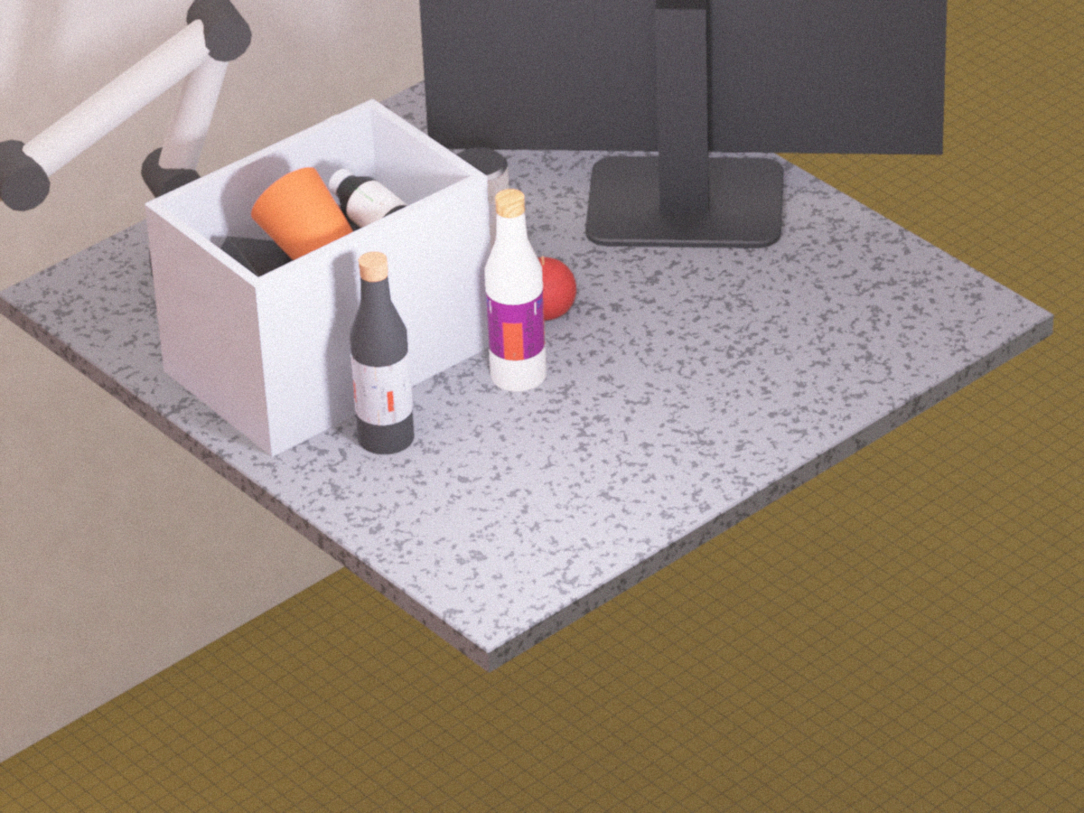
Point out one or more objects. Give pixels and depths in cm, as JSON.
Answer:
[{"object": "cup", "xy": [300, 213], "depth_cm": 428.0}]

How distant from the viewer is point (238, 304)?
4.224 metres

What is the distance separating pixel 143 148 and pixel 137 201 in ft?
0.237

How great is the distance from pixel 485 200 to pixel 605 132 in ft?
0.991

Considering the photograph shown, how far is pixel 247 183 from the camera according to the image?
4.367m

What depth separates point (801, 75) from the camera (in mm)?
4527

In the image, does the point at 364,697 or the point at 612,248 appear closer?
the point at 612,248

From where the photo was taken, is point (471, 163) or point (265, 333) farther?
point (471, 163)

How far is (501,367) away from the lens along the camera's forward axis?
14.341 ft

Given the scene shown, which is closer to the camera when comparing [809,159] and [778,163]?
[778,163]

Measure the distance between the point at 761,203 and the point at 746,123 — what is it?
0.106 metres

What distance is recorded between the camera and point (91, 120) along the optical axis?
4.325 m

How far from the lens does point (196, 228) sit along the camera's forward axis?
435.0 cm

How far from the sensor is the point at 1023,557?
552.0cm

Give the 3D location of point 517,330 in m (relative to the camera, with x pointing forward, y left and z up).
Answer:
(4.335, 0.026, 0.081)

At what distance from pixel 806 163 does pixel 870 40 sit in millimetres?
1793

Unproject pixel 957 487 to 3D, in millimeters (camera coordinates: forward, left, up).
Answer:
(5645, -573, -111)

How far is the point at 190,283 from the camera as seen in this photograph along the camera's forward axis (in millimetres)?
4293
